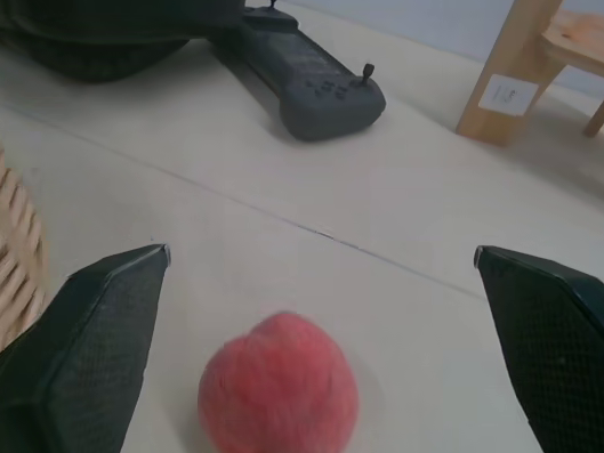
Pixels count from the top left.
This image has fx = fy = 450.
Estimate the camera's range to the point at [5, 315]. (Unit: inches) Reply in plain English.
Looking through the camera, the point at [5, 315] is about 5.5 inches away.
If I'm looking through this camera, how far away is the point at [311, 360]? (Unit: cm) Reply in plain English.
The point at [311, 360] sits 15.5 centimeters from the camera.
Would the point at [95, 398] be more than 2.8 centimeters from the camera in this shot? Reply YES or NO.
YES
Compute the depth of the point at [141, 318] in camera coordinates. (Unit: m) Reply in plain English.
The camera is separated from the point at [141, 318] by 0.085 meters.
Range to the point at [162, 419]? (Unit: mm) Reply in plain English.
From the lens, the point at [162, 419] is about 174 millimeters away.
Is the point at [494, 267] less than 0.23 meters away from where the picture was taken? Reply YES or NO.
YES
